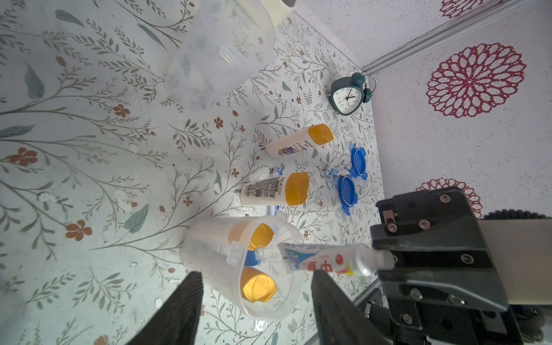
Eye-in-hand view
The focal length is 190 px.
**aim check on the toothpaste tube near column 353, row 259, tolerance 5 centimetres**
No.

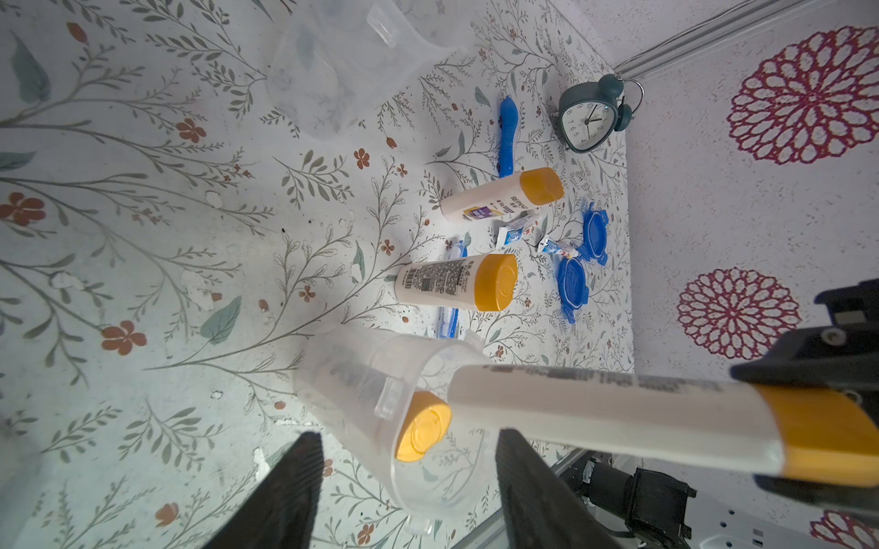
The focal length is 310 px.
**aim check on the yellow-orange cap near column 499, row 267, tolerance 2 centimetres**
No.

